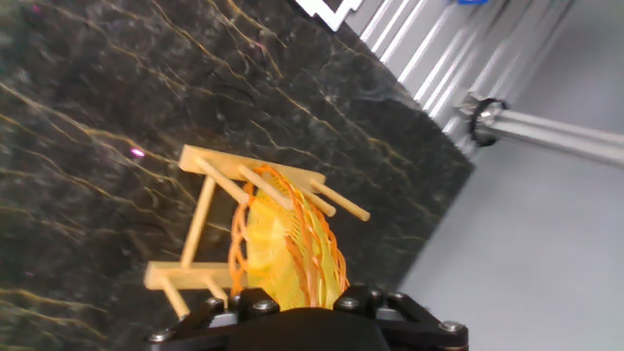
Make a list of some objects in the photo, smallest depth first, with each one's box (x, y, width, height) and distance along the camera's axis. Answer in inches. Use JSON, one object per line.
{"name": "yellow woven basket", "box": [228, 166, 120, 144], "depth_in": 15.4}
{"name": "wooden dish rack", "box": [144, 145, 226, 172], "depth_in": 16.0}
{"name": "metal pole", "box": [477, 110, 147, 58], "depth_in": 18.9}

